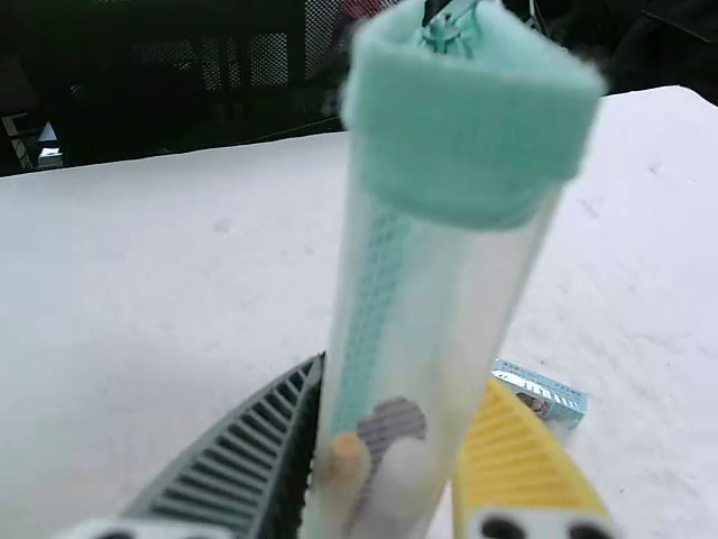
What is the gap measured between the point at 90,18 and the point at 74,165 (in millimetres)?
216

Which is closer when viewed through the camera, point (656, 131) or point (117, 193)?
point (117, 193)

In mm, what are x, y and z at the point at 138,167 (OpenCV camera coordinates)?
(-189, -88, 434)

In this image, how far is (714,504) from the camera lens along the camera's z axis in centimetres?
24.6

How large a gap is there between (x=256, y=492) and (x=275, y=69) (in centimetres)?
56.6

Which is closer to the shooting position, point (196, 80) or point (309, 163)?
point (309, 163)

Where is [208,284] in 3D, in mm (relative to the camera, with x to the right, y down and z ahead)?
(-101, 9, 339)

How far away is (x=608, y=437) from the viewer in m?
0.271

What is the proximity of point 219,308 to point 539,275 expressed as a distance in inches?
8.82

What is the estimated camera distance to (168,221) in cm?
38.5

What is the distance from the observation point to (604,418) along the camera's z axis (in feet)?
0.919

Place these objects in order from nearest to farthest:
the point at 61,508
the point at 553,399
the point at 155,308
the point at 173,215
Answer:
the point at 61,508
the point at 553,399
the point at 155,308
the point at 173,215

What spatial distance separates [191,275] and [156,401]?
0.323 feet

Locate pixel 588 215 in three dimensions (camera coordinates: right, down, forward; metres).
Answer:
(0.193, -0.047, 0.428)

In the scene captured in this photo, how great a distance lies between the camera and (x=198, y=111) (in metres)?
0.585

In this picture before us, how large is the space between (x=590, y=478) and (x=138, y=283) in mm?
290

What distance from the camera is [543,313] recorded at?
0.338 m

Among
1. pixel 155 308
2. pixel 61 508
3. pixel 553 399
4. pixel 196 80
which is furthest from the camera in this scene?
pixel 196 80

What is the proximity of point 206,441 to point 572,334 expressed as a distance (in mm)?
283

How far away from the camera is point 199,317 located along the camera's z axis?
317 millimetres

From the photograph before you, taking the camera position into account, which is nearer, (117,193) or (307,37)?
(117,193)

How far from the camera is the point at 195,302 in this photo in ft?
1.069

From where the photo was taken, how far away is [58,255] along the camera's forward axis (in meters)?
0.350
